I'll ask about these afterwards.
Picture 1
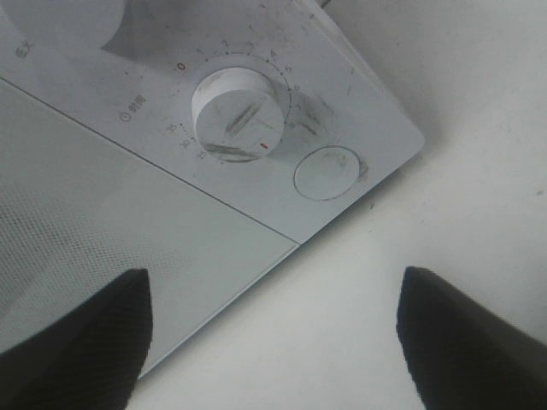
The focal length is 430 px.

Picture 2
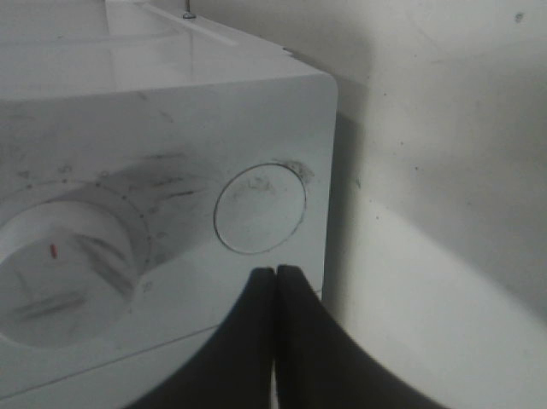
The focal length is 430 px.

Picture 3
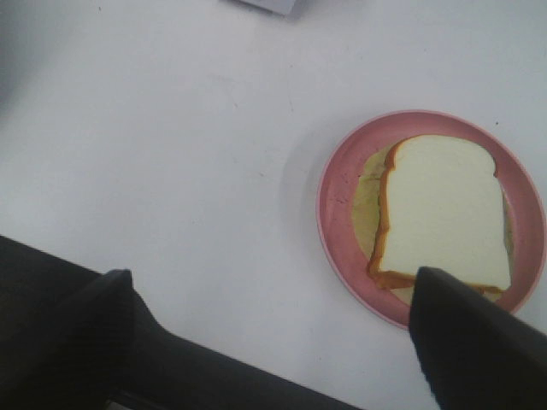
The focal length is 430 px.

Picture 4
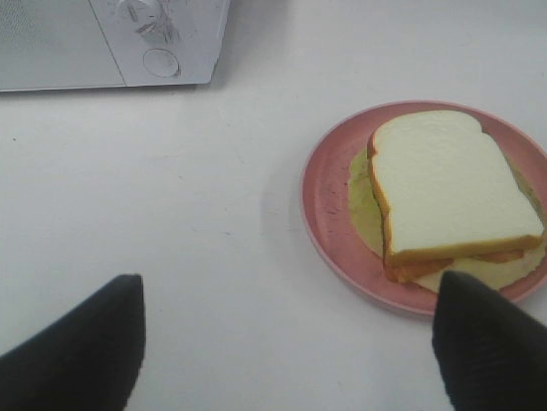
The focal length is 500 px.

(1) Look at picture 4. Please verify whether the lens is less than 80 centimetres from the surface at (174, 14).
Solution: yes
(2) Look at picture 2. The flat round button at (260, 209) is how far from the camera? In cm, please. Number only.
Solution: 14.9
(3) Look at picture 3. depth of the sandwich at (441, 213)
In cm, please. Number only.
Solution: 36.6
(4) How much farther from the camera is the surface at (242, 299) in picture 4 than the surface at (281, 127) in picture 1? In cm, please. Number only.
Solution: 21.9
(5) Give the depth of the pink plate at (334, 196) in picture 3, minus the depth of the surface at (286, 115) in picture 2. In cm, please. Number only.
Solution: 27.4
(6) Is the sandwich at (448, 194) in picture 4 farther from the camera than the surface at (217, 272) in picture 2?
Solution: yes
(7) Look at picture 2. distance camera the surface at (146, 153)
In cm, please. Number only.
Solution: 12.4
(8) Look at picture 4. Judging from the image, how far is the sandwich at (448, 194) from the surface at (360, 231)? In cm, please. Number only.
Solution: 7.3
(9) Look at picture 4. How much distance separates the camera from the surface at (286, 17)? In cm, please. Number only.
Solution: 61.0
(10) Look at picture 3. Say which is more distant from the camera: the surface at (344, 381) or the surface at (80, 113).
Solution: surface at (80, 113)
